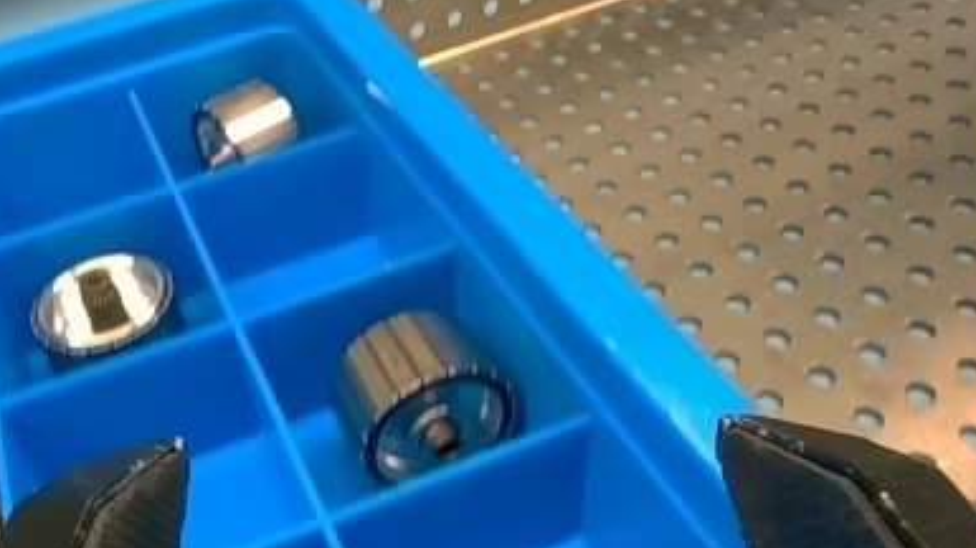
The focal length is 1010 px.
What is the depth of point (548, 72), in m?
0.367
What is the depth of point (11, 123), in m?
0.299
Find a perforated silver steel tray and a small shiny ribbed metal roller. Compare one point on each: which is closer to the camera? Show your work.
Perforated silver steel tray: at (822, 77), depth ~ 34.2 cm
Small shiny ribbed metal roller: at (422, 399), depth ~ 20.5 cm
Compare the depths: 20.5 < 34.2
Closer: small shiny ribbed metal roller
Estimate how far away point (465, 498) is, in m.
0.188
